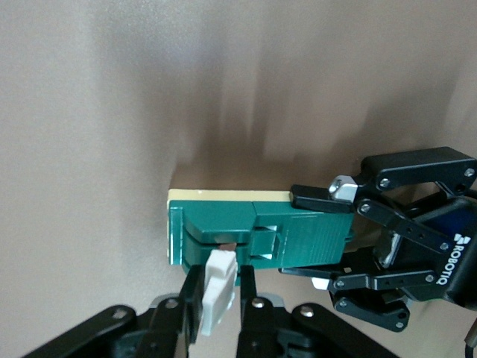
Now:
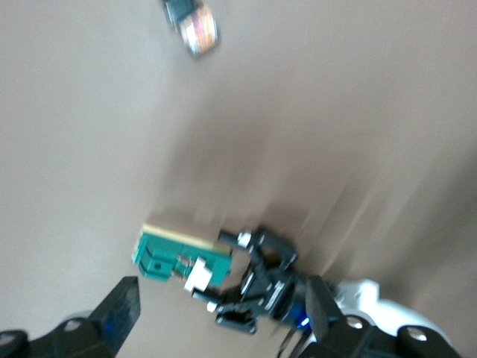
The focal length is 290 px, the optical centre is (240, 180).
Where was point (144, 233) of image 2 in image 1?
[173, 201]
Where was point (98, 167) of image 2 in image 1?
[38, 96]
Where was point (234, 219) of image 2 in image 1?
[333, 133]
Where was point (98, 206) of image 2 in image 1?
[75, 178]
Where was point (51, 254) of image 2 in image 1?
[33, 285]
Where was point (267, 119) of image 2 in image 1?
out of view
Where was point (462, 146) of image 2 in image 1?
out of view
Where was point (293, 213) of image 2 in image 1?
[443, 90]
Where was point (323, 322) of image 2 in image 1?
on the gripper
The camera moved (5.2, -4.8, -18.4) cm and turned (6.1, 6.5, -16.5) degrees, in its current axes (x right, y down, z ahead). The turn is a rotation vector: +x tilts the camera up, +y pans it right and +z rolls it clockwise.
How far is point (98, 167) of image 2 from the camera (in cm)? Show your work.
In image 1: (38, 96)
Lens distortion: small
Without the rotation = (38, 96) rotated by (-6.1, -6.5, 16.5) degrees = (25, 62)
Disparity in y = 62 - 167 = -105 px
Pixels from centre = 62 - 180 = -118 px
Depth = (focal length · move down - pixels from centre · move ahead) / disparity = (290 · (-4.8) - (-118) · (-18.4)) / (-105) = (-1392 - 2171.2) / (-105) = -3563.2 / (-105) = 33.9 cm
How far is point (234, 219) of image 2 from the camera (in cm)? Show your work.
In image 1: (333, 133)
Lens distortion: small
Without the rotation = (333, 133) rotated by (-6.1, -6.5, 16.5) degrees = (302, 187)
Disparity in x = 302 - 234 = 68 px
Pixels from centre = 302 - 240 = 62 px
Depth = (focal length · move right - pixels from centre · move ahead) / disparity = (290 · 5.2 - 62 · (-18.4)) / 68 = (1508 - (-1140.8)) / 68 = 2648.8 / 68 = 39.0 cm
